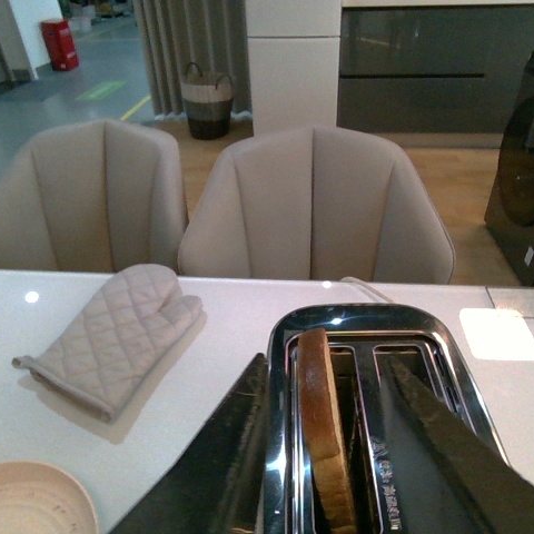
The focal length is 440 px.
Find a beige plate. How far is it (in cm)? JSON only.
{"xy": [10, 497], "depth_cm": 43.9}
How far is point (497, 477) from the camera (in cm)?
6.5
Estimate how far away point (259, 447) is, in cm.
8.4
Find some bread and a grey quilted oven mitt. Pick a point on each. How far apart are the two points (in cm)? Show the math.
Bread: at (322, 428), depth ≈ 25.3 cm
Grey quilted oven mitt: at (138, 314), depth ≈ 63.8 cm
Offset across the image ≈ 23.7 cm
Depth offset = 63.8 - 25.3 = 38.5 cm
Total distance = sqrt(offset across the image^2 + depth offset^2) = sqrt(23.7^2 + 38.5^2) = 45.2 cm
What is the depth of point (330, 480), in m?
0.257
